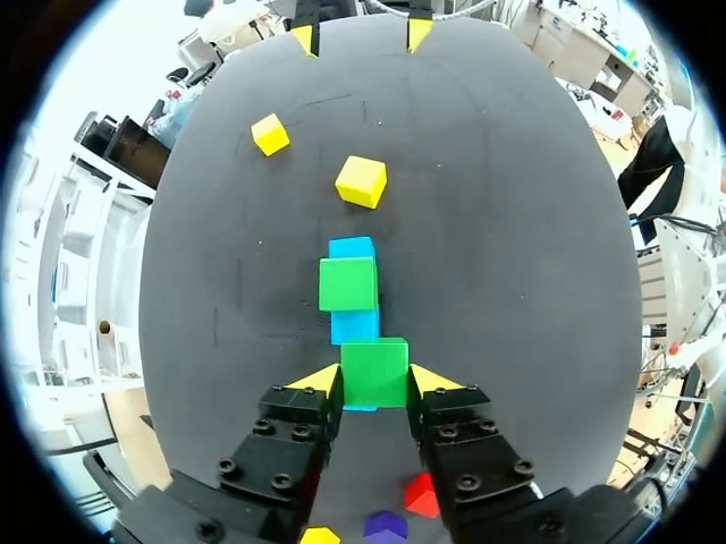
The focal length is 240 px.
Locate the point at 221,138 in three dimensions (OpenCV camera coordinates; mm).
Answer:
(-213, -195, 242)

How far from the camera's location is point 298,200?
0.208 m

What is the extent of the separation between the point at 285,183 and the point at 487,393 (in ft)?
0.878

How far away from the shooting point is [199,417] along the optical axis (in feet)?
0.599

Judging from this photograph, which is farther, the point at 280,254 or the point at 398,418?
the point at 280,254

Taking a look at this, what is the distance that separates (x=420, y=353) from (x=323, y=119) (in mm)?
259

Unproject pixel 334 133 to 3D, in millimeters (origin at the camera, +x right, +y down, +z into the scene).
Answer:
(-43, -153, 218)

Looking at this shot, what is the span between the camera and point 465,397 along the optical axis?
0.077 m

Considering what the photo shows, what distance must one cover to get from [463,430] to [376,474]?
16.1cm

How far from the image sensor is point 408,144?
0.207m

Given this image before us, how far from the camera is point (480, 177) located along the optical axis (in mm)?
194

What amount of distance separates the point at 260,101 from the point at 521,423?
0.497 m

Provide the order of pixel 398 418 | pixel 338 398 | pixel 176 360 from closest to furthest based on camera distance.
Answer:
pixel 338 398
pixel 398 418
pixel 176 360

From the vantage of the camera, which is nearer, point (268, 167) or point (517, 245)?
point (517, 245)

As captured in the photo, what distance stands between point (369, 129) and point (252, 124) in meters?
0.166

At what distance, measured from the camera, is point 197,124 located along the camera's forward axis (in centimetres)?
26.3

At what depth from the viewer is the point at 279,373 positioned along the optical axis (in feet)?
0.604

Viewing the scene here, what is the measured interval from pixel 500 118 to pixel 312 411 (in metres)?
0.316

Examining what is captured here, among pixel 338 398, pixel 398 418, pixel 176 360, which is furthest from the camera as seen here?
pixel 176 360

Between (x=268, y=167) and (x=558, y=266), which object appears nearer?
(x=558, y=266)

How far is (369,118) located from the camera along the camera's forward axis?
8.55 inches

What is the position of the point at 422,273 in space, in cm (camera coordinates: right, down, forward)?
(3.8, -0.3, 18.6)

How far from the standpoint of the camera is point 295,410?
71 millimetres
